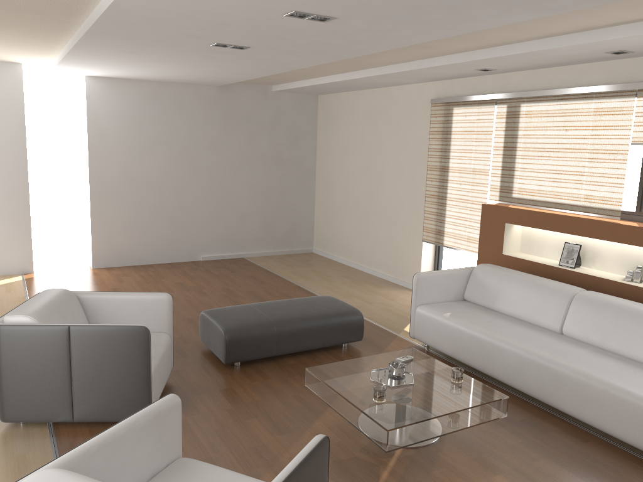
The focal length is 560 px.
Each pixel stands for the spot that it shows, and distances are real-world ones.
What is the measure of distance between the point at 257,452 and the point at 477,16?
282cm

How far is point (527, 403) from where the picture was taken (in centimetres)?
393

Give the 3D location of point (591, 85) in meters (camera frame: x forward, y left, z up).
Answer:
(4.74, -2.30, 1.33)

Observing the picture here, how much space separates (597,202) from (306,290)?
3350mm

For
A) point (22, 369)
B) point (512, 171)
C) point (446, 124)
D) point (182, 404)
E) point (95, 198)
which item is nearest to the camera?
point (22, 369)

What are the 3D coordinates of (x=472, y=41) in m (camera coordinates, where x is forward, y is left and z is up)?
(4.39, -1.19, 1.58)

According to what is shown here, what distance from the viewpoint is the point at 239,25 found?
12.1 feet

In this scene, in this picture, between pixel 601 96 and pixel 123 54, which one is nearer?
pixel 601 96

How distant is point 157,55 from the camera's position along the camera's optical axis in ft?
16.9

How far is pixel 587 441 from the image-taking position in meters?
3.43

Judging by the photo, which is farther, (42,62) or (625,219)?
(42,62)

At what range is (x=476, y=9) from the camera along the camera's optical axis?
10.1ft

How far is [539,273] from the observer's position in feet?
17.0

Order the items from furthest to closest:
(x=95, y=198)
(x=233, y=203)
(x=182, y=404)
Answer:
(x=233, y=203), (x=95, y=198), (x=182, y=404)

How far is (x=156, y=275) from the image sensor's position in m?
7.22

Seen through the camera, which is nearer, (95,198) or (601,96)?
(601,96)

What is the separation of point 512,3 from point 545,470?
100 inches

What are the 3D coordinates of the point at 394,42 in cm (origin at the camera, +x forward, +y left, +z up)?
(414, -54, 147)

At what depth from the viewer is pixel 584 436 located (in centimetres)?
349

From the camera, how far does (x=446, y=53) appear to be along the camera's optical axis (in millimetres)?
5003

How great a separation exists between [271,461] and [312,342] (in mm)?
1573

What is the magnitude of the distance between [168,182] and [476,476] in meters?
6.01

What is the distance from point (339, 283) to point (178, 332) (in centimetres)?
254
